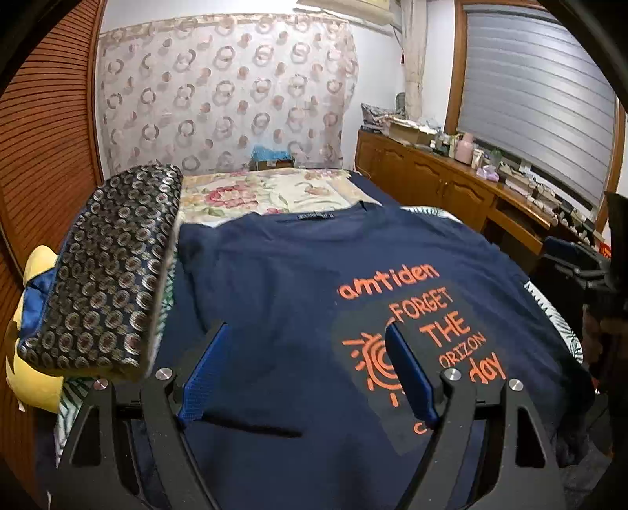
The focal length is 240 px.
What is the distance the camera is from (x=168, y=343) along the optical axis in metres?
0.168

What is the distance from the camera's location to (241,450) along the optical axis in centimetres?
11.5

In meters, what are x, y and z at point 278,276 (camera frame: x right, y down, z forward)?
(-0.031, 0.013, 0.252)

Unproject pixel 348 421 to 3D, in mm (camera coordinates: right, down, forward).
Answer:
(28, 108, 140)

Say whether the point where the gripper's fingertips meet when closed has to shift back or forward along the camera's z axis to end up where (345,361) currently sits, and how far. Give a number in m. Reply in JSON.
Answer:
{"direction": "forward", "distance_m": 0.052}

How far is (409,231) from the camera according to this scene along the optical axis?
0.370 meters

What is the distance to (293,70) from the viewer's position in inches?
58.92

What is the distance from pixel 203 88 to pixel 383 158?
1.563 meters

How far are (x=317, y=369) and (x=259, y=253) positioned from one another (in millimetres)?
154

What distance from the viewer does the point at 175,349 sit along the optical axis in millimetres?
164

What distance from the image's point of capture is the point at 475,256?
33.3cm

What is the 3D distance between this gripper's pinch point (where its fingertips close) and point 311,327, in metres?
0.078

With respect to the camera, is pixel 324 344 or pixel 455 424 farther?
pixel 324 344

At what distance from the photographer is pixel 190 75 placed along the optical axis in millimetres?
1248

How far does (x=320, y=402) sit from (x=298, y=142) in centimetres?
206.9

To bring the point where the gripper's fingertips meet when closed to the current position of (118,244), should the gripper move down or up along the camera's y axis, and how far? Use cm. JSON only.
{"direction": "up", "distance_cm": 5.3}

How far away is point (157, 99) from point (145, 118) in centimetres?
17.6

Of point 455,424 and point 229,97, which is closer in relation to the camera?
point 455,424

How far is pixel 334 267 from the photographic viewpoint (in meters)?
0.277

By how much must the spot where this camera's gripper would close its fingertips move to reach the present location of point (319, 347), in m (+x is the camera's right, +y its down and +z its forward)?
(0.009, 0.033, 0.060)

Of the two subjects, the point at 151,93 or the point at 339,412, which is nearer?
the point at 339,412

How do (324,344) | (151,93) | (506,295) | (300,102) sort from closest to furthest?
(324,344)
(506,295)
(151,93)
(300,102)

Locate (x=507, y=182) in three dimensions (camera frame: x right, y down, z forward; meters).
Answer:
(1.351, -0.555, 1.164)

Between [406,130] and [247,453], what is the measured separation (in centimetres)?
196.3

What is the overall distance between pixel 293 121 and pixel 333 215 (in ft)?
5.855

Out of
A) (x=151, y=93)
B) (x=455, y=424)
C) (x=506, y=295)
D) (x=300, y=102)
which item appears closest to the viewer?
(x=455, y=424)

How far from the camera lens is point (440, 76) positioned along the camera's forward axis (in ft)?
4.476
